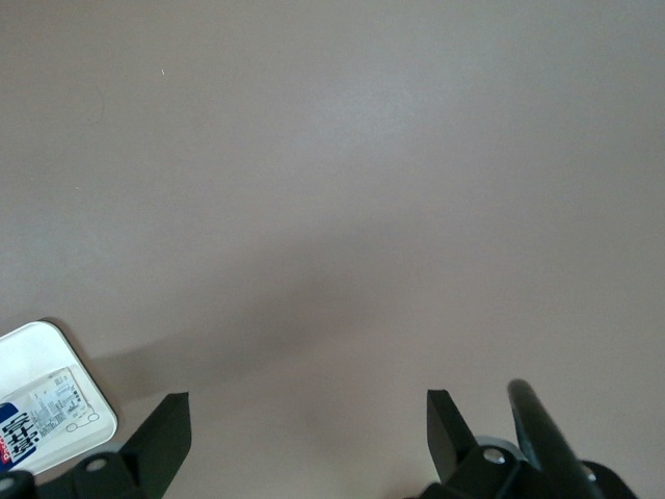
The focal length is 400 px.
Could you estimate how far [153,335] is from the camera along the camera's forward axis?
2.001ft

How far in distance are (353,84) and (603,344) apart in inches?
21.14

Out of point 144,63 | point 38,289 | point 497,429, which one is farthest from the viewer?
point 497,429

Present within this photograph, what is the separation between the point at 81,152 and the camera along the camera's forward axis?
558mm

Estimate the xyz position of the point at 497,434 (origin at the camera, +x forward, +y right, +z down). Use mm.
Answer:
(641, 260, 294)

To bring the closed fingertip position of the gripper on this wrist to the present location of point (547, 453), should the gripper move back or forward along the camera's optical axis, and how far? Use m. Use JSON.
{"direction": "back", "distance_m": 0.053}

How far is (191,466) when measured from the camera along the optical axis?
0.654m

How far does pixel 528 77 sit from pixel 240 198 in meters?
0.425

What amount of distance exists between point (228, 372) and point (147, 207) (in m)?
0.275

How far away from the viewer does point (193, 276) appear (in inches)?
23.29

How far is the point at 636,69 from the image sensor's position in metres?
0.533

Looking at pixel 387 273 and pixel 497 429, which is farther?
pixel 497 429

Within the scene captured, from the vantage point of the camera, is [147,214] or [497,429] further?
[497,429]

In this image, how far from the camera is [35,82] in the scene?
1.775 feet

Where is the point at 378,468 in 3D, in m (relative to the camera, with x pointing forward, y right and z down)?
(0.654, 0.071, 0.356)

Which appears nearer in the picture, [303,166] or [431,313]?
[303,166]

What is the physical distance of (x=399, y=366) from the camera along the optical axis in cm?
61.8

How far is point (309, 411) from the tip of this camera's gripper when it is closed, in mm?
509

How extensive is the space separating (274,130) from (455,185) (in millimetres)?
263

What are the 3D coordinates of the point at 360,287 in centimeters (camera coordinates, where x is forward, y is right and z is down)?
(59.4, 3.7, 5.3)

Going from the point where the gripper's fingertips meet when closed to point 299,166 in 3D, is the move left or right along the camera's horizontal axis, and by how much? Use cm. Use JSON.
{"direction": "left", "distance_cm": 3.8}

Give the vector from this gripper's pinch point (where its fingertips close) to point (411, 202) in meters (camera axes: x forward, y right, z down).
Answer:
(0.406, 0.120, -0.129)

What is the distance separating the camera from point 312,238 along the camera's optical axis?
0.580 m

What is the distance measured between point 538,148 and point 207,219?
47.6 cm

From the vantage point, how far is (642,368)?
618mm

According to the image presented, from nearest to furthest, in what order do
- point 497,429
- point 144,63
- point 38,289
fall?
point 144,63, point 38,289, point 497,429

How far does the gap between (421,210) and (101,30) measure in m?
0.494
